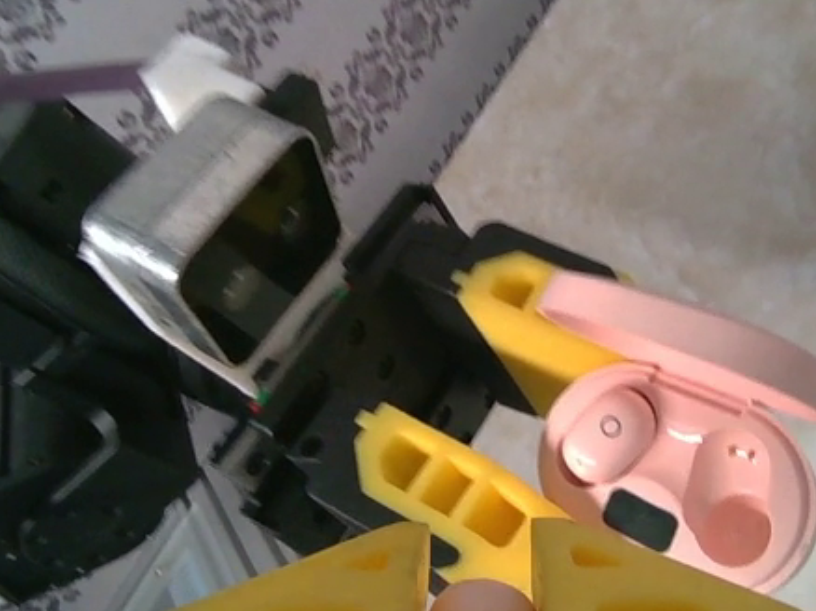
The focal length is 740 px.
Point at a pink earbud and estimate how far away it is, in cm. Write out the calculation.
Location: (612, 434)
Edges: (572, 474), (645, 401)
Span in pixels = √((645 - 572)² + (474 - 401)²) = 103 px
Actual span ≈ 2.1 cm
Depth = focal length × actual span / span in pixels = 740 × 2.1 / 103 = 15.1 cm
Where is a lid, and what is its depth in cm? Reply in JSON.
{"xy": [748, 364], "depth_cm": 12.1}
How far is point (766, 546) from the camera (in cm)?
13.5
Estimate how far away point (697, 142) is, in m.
0.504
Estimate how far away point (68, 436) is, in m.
0.228
